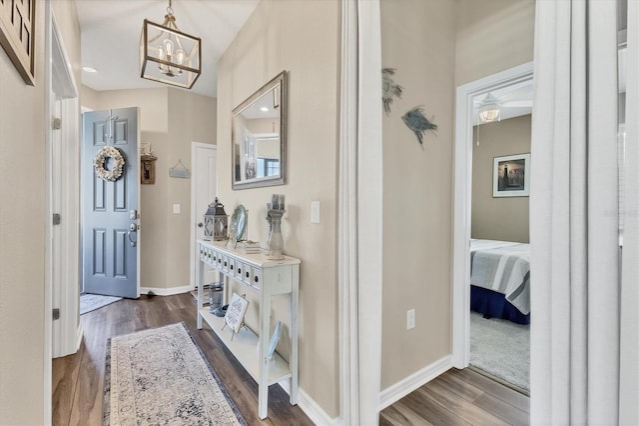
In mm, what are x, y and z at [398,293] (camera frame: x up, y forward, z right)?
(-516, 1884, 510)

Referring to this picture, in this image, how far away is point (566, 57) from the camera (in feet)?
2.59

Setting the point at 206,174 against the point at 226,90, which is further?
the point at 206,174

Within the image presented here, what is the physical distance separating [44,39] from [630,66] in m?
2.21

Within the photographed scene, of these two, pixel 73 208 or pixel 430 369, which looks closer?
pixel 430 369

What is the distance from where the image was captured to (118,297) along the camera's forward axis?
12.2 feet

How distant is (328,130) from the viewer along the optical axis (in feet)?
5.21

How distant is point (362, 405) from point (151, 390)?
1385 millimetres

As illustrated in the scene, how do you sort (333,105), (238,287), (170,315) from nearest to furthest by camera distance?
(333,105), (238,287), (170,315)

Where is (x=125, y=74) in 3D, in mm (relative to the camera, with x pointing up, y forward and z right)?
(1700, 3605, -2388)

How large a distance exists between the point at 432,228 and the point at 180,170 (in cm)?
345

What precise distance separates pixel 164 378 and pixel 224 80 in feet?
9.18

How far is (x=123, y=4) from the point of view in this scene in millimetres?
2430

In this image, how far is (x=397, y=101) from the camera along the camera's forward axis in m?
1.84

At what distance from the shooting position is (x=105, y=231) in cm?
376

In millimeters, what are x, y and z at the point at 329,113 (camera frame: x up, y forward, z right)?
(535, 1578, 56)

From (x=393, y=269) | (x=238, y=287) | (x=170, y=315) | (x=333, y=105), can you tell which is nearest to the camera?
(x=333, y=105)

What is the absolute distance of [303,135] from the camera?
5.98ft

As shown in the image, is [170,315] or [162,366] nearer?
[162,366]

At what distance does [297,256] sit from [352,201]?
60 centimetres

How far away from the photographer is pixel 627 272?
0.69 metres

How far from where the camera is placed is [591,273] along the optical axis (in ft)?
2.46

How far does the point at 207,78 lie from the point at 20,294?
337 centimetres
